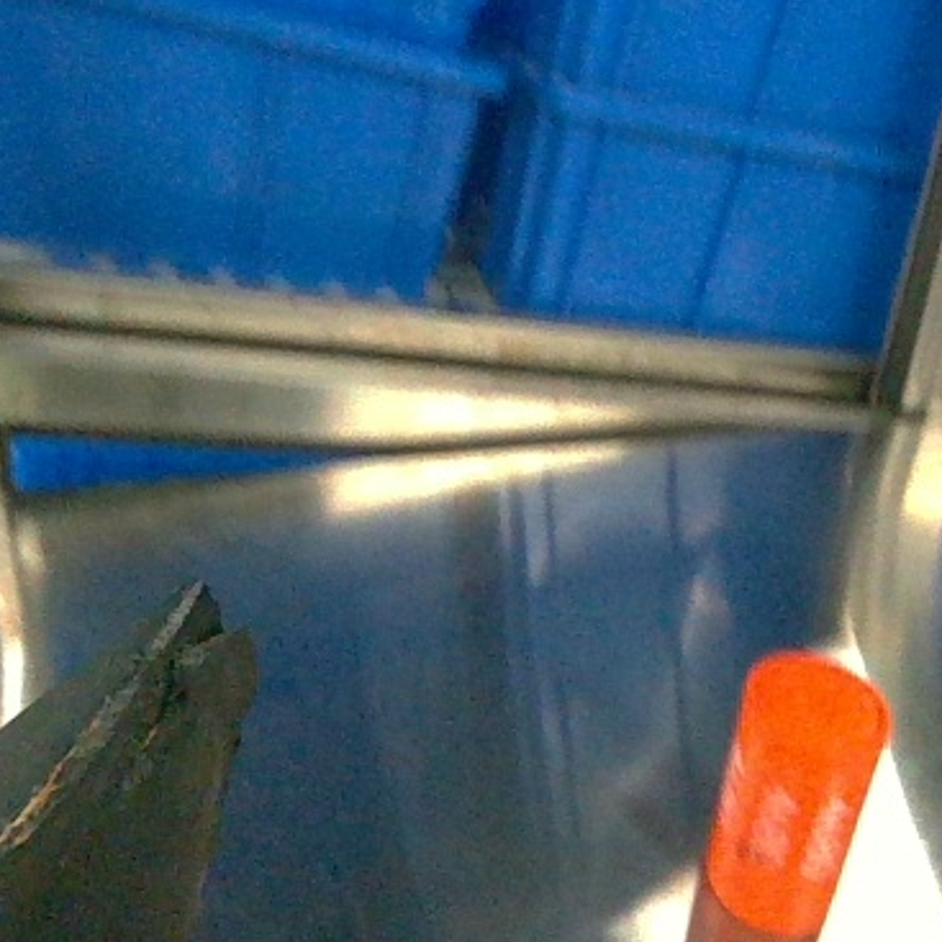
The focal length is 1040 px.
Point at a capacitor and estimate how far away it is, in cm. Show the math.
Pixel: (799, 791)
Edges: (714, 809), (851, 842)
Span in the image = sqrt((851 - 714)**2 + (842 - 809)**2) = 141 px
True span ~ 4.6 cm
Depth = focal length * true span / span in the image = 1040 * 4.6 / 141 = 33.9 cm
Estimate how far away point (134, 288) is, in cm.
58.0
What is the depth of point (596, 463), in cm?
67.0
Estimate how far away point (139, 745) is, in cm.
7.9
